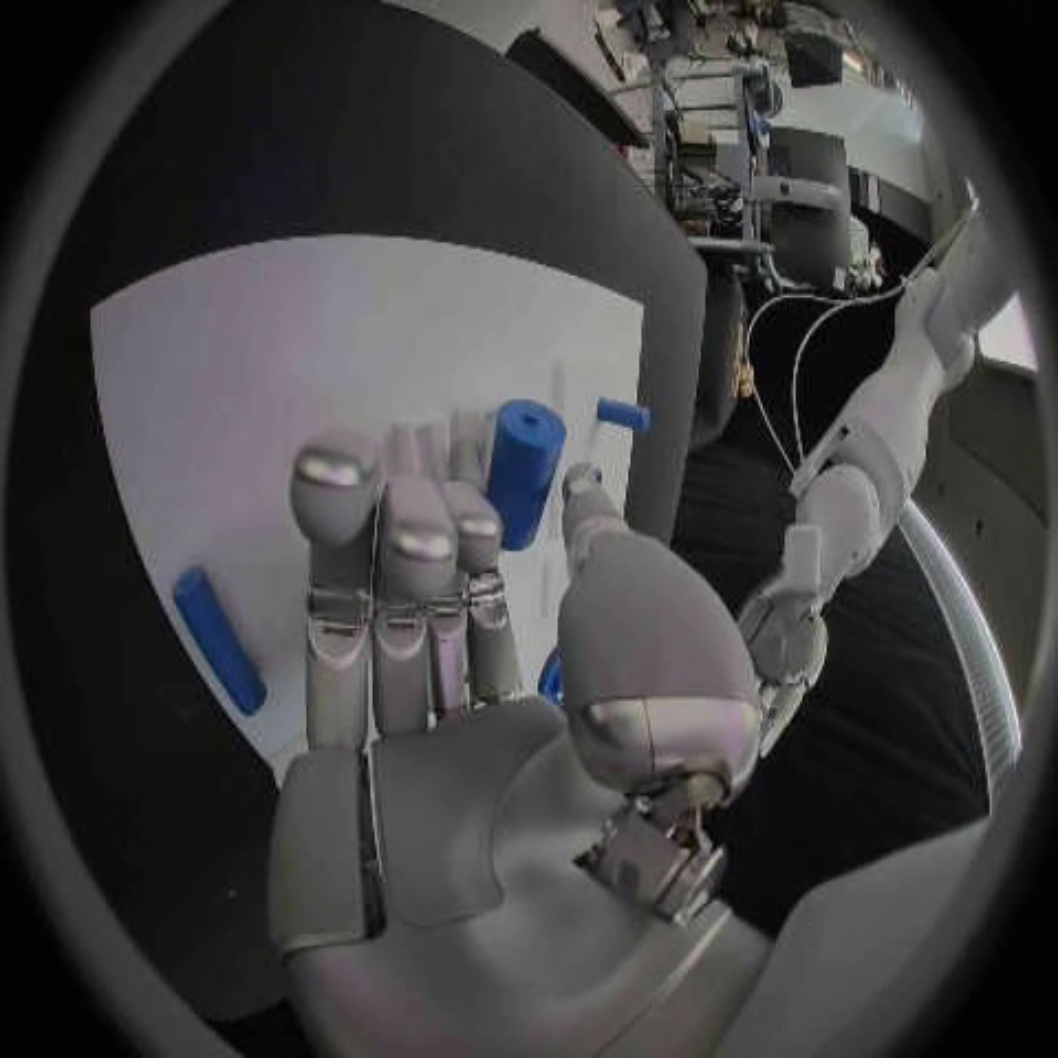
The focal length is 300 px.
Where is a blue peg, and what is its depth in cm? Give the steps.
Location: (523, 468)
Edges: (490, 471), (551, 480)
Apparent size = sqrt((551 - 490)**2 + (480 - 471)**2) = 62 px
Real size ~ 2.9 cm
Depth = focal length * real size / apparent size = 300 * 2.9 / 62 = 14.0 cm
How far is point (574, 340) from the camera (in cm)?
18.8
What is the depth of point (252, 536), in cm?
8.4
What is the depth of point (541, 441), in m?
0.132
